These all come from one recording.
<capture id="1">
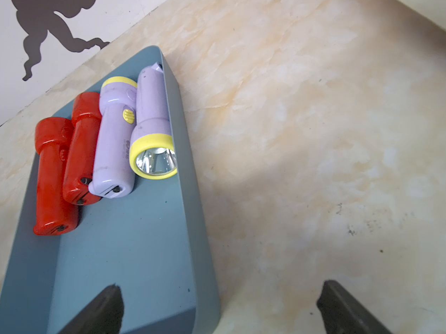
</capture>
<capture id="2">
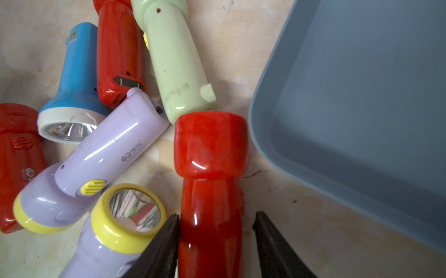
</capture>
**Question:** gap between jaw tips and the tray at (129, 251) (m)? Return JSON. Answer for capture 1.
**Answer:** {"value_m": 0.144}

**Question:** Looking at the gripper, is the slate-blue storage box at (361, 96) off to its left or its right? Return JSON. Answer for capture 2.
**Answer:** {"value": "right"}

